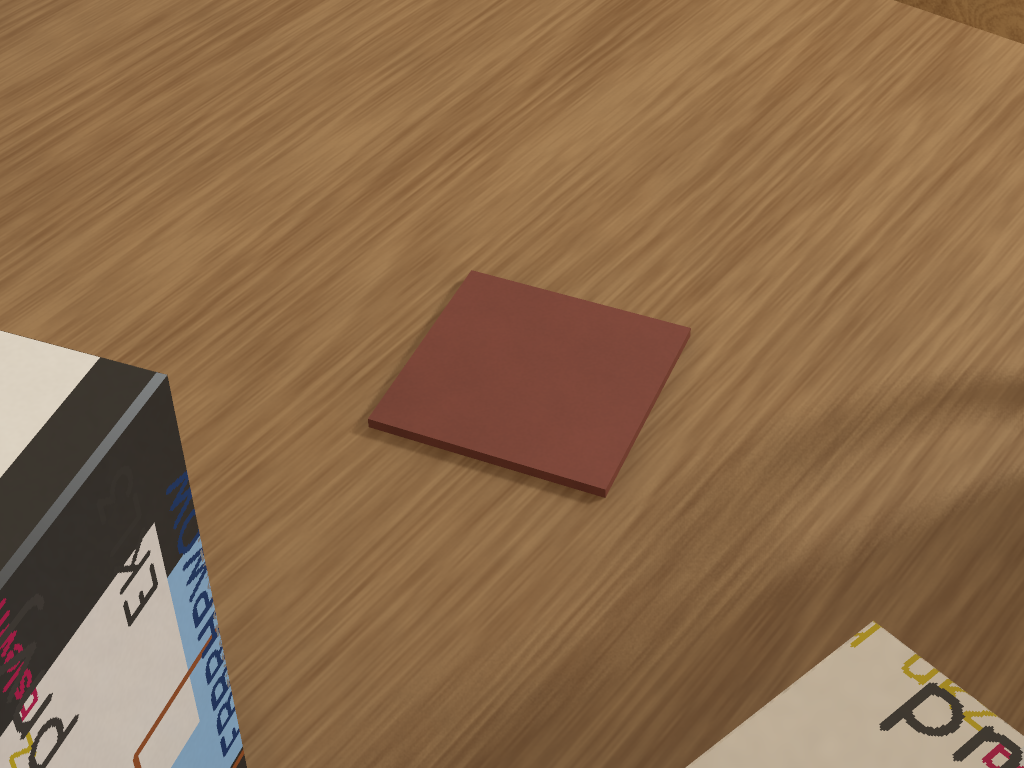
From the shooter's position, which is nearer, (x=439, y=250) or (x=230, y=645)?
(x=230, y=645)

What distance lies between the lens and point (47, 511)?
17.4cm

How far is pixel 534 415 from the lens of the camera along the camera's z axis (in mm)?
375

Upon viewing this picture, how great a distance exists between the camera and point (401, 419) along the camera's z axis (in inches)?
14.75

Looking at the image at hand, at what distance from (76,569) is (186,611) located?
0.101 feet

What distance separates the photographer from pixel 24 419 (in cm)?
18.4

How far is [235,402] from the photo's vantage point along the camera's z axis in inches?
15.08

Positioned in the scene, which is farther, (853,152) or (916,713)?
(853,152)

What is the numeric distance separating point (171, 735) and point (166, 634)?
17mm

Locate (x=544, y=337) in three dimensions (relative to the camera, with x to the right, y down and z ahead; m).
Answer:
(0.008, -0.011, 0.394)

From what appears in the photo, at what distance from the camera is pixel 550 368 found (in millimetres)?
386

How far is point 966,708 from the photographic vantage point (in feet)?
0.938

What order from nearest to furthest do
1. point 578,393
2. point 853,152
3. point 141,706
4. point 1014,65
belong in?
point 141,706 < point 578,393 < point 853,152 < point 1014,65

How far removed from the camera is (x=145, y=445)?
7.43 inches

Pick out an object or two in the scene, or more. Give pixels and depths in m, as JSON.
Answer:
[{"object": "tile", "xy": [533, 382], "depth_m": 0.383}]

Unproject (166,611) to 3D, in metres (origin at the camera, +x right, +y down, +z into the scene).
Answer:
(-0.042, 0.027, 0.204)

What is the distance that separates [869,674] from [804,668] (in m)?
0.036
